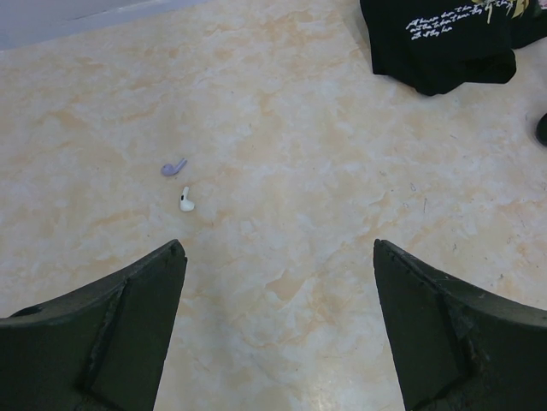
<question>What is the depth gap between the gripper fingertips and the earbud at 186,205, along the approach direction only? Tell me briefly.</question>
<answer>0.168m more.</answer>
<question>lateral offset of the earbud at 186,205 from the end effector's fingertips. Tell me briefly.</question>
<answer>About 0.109m to the left, I think.</answer>
